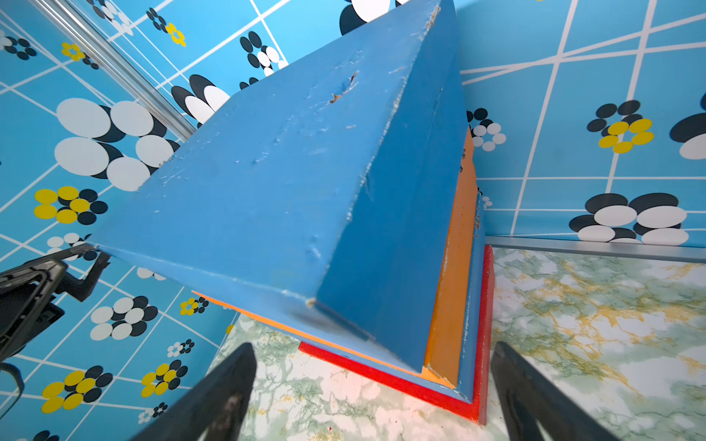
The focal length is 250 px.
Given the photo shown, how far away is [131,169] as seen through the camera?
2.010 feet

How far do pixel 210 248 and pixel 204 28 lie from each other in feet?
1.650

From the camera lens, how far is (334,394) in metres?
0.515

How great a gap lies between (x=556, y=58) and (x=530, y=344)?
0.413 meters

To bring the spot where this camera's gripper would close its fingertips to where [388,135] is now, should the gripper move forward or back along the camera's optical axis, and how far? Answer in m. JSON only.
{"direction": "forward", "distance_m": 0.018}

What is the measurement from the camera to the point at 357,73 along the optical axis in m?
0.168

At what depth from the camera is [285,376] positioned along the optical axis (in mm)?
584

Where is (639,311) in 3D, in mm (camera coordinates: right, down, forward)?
(441, 145, 398)

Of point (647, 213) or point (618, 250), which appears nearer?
point (647, 213)

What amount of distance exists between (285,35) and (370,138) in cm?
39.7

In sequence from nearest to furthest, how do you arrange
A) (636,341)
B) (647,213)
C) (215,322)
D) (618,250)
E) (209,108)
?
(636,341) < (647,213) < (618,250) < (209,108) < (215,322)

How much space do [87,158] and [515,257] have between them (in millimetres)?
961

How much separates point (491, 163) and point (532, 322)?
27.9cm

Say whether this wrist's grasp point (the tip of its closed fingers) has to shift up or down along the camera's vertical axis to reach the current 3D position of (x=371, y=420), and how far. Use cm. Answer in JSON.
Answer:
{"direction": "down", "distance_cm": 30.9}

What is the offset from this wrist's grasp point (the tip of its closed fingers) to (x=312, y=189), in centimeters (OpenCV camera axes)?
(-2.4, -6.1, 1.2)

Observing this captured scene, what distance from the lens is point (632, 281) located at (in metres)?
0.421

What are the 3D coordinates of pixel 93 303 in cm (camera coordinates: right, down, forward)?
(-62.7, 18.7, 56.5)

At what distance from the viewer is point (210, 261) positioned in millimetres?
114

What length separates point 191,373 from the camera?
28.78 inches

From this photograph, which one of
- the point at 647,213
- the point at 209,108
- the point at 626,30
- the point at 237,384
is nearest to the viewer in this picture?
the point at 237,384

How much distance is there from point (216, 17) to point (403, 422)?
2.402 feet

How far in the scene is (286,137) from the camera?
0.157 metres

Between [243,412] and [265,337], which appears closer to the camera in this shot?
[243,412]

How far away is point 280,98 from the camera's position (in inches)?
8.80

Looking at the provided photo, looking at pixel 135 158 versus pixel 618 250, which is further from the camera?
pixel 135 158

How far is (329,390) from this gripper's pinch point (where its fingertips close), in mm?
528

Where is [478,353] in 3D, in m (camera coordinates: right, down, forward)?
(0.160, 0.185, 0.356)
